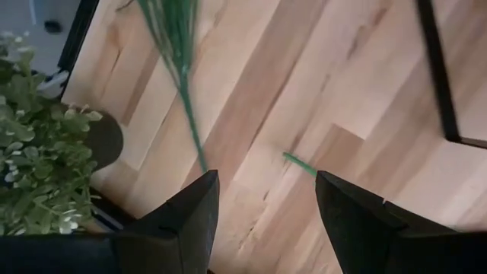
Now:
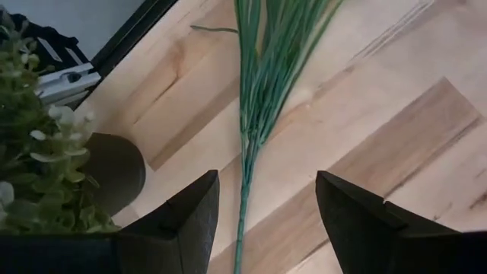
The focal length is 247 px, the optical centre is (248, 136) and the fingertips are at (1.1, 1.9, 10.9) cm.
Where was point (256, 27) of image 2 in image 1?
out of view
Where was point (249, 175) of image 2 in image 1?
[187, 98]
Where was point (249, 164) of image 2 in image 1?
[184, 92]
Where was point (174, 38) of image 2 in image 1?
[108, 24]
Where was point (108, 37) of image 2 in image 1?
[63, 44]
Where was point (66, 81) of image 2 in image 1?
[43, 82]
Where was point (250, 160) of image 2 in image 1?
[184, 89]
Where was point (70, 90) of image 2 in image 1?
[50, 89]
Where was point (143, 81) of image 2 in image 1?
[98, 63]
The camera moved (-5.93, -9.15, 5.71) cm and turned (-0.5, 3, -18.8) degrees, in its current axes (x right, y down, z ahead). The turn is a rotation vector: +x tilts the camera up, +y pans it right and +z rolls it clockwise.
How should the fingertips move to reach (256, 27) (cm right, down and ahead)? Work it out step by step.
In image 1: out of view, so can't triangulate
Depth ≈ 19.0 cm
Right of the camera = (x - centre x) × depth / focal length = (256 - 248) × 19.0 / 247 = 0.6 cm
Down from the camera = (y - centre y) × depth / focal length = (27 - 136) × 19.0 / 247 = -8.4 cm
Offset = (right, down, depth) - fingertips = (0.6, -8.4, 19.0) - (1.1, 1.9, 10.9) = (-0.5, -10.3, 8.1) cm
Between the fingers? no
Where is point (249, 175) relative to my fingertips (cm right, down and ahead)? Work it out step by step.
In image 1: (187, 98)
Lens distortion: small
Without the rotation = (187, 98) rotated by (0.5, -3, 18.8) degrees = (189, 75)
Disparity in y = 75 - 175 = -100 px
Pixels from centre = 75 - 136 = -61 px
Depth = (focal length × move down - pixels from centre × move ahead) / disparity = (247 × (-9.15) - (-61) × 5.71) / (-100) = (-2260.05 - (-348.31)) / (-100) = -1911.74 / (-100) = 19.1 cm
Right of the camera = (x - centre x) × depth / focal length = (249 - 248) × 19.1 / 247 = 0.1 cm
Down from the camera = (y - centre y) × depth / focal length = (175 - 136) × 19.1 / 247 = 3.0 cm
Offset = (right, down, depth) - fingertips = (0.1, 3.0, 19.1) - (1.1, 1.9, 10.9) = (-1.0, 1.1, 8.2) cm
Between the fingers? no
